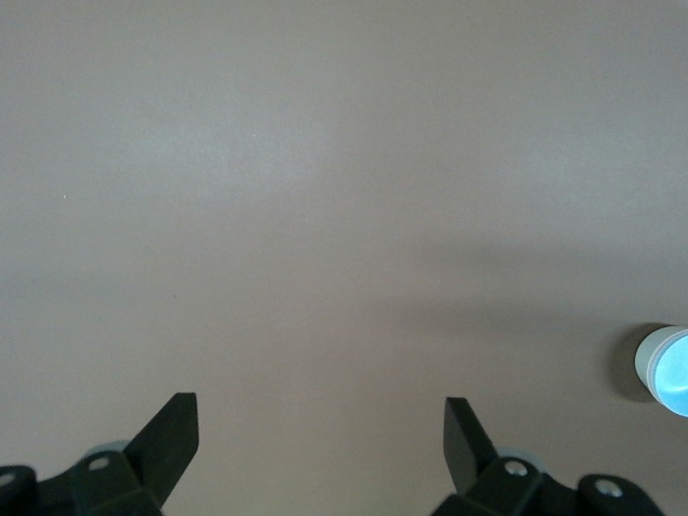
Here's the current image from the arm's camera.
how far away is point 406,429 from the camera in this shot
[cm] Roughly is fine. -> 62 cm
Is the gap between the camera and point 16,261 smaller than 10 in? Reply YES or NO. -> NO
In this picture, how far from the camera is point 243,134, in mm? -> 567 mm
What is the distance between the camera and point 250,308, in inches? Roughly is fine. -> 24 in
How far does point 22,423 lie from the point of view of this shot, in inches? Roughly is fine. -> 25 in
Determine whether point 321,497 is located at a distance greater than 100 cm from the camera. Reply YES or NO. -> NO
